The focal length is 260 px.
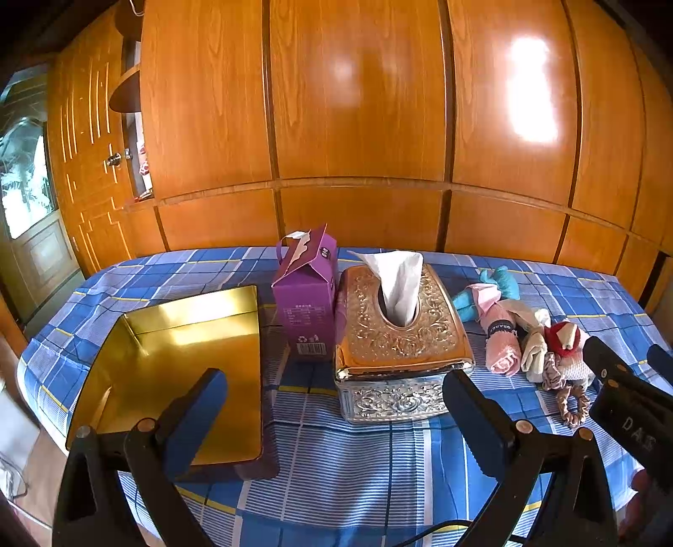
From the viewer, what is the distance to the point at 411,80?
374 millimetres

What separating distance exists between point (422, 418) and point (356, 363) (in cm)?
10.3

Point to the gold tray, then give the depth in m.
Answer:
(177, 362), 0.325 m

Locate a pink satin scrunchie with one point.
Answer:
[572, 404]

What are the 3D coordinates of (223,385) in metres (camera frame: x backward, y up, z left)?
(-0.103, -0.041, 0.050)

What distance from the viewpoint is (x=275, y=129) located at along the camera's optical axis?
468 millimetres

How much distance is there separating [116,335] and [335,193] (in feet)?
1.721

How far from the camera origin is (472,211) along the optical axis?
52.4 cm

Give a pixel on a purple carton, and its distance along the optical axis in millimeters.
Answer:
(307, 294), 262 millimeters

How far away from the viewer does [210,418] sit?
0.088 metres

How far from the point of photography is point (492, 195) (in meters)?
0.492

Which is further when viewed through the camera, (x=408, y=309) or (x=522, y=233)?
(x=522, y=233)

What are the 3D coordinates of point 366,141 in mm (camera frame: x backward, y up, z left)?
(-468, 318, -67)

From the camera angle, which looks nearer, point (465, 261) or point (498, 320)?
point (498, 320)

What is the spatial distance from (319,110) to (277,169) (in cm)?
16.3

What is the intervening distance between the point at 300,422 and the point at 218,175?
568 millimetres

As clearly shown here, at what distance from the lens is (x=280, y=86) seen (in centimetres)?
40.6

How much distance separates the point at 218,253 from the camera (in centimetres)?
60.2

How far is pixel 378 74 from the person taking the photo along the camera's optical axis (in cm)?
37.6

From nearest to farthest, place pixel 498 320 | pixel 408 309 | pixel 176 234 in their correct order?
pixel 408 309
pixel 498 320
pixel 176 234

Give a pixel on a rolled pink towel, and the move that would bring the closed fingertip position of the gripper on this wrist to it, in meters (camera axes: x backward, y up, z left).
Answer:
(501, 343), offset (-0.150, -0.029, -0.216)

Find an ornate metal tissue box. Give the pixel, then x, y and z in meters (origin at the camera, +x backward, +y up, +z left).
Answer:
(400, 341), at (-0.205, -0.039, -0.054)
